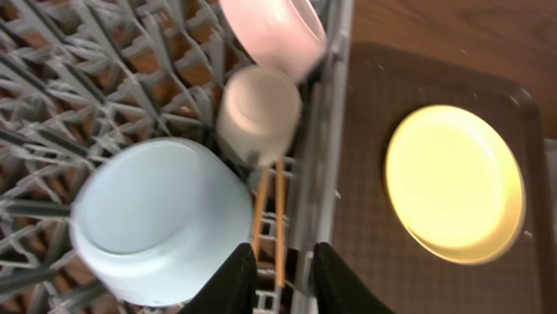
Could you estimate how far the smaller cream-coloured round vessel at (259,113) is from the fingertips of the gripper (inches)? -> 5.3 inches.
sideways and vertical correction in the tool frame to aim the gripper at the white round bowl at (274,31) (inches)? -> Left 0.2 inches, up 2.5 inches.
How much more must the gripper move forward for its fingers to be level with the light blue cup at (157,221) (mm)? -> 63 millimeters.
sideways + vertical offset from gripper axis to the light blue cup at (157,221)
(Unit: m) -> Left 0.073 meters, down 0.036 meters.
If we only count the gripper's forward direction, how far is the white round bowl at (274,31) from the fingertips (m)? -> 0.191 meters.
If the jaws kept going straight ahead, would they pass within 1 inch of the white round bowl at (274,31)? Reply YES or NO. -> NO.
